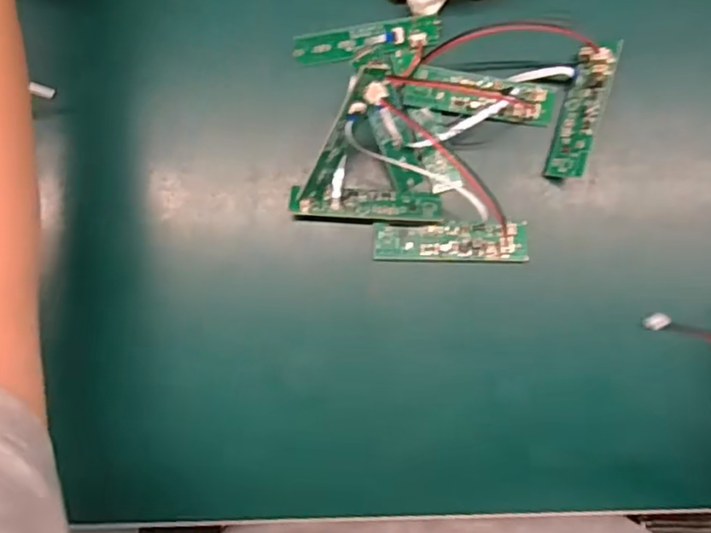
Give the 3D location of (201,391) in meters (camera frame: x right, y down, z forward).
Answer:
(-0.081, 0.065, 0.340)

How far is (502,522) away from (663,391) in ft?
0.362

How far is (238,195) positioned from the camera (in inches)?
13.87

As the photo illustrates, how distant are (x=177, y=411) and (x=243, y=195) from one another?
0.119 metres

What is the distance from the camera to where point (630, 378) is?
0.342 metres

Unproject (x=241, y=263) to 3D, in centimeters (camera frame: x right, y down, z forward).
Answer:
(-6.3, -0.2, 34.9)

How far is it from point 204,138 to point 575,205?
0.213 m

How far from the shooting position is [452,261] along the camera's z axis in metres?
0.343

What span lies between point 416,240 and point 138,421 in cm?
17.2

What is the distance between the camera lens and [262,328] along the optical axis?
1.137 feet

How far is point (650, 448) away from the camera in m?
0.336

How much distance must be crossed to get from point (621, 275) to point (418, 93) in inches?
5.89

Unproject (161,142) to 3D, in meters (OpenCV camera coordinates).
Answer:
(-0.111, -0.071, 0.354)

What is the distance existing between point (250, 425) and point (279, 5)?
0.238m

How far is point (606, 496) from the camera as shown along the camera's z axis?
0.330 m

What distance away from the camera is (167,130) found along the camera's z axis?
355 millimetres

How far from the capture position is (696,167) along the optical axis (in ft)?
1.154

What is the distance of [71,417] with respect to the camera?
33.0cm
